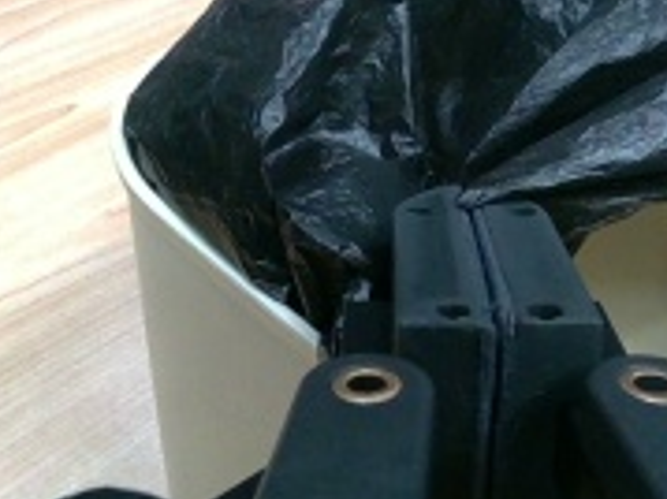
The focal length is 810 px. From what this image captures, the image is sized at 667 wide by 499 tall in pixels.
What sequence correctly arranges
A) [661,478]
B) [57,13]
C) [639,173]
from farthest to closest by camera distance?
1. [57,13]
2. [639,173]
3. [661,478]

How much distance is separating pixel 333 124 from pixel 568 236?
1.50 inches

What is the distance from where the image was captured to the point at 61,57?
0.354 metres

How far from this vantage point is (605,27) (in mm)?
120

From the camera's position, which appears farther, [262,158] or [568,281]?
[262,158]

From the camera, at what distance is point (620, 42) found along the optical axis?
0.117m

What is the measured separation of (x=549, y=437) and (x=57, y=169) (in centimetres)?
26.8

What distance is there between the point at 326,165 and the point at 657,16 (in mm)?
56

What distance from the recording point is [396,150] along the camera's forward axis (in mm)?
120

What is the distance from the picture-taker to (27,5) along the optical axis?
14.76 inches

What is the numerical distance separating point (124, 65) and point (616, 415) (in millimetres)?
324

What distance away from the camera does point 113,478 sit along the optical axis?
23.7 centimetres

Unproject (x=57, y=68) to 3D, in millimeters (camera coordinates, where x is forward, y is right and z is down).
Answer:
(349, -116, -77)

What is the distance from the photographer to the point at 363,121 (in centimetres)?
12.2

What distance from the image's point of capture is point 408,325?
0.079 m

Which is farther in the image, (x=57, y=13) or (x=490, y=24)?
(x=57, y=13)

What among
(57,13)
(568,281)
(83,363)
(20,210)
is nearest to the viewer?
(568,281)

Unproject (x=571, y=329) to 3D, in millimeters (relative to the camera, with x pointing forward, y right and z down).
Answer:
(77, 23, 8)

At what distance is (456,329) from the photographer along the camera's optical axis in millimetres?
79

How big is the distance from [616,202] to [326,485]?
6.8 cm

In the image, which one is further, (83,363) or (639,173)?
(83,363)

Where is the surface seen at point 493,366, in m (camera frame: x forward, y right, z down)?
(0.079, 0.016, 0.012)
